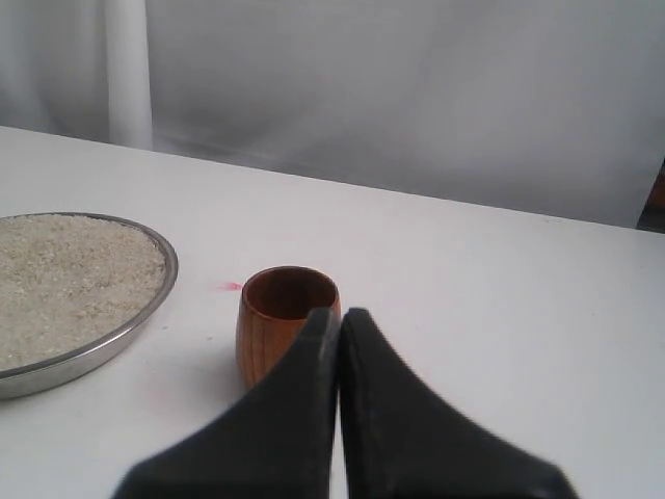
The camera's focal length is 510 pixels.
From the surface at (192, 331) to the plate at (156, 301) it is 1.6 in.
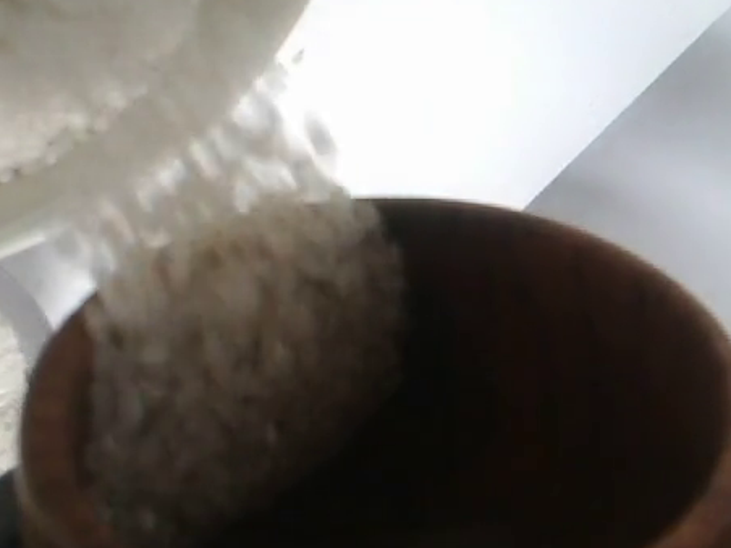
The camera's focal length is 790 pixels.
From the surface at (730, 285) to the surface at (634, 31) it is 8.6 in.
